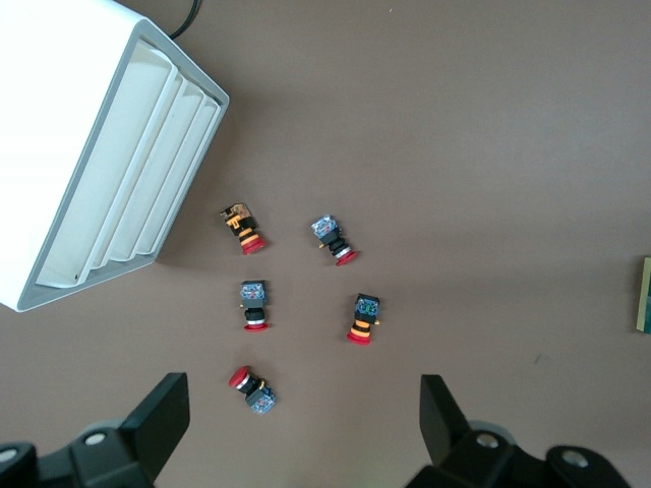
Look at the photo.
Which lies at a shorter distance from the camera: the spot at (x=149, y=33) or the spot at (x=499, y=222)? spot at (x=149, y=33)
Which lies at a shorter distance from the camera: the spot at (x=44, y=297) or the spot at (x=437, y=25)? spot at (x=44, y=297)
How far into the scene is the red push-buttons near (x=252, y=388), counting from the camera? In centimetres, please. 63.6
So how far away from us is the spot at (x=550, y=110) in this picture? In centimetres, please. 59.7
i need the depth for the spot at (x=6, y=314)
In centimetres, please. 63.9
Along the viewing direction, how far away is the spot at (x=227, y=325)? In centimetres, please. 64.2
